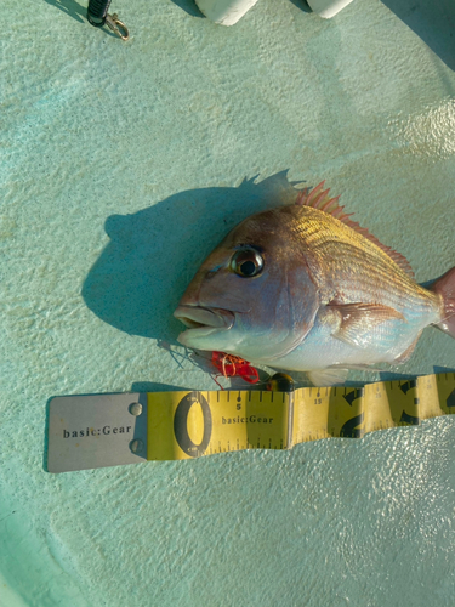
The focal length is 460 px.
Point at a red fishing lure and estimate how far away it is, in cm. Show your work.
Pixel: (234, 367)
Opposite edges: (211, 356), (259, 378)
Span in pixels = √((259 − 211)² + (378 − 356)²) = 53 px
Actual span ≈ 5.7 cm
Depth = focal length × actual span / span in pixels = 460 × 5.7 / 53 = 49.5 cm
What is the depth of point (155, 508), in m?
0.491
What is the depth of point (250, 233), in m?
0.458
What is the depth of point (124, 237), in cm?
48.3
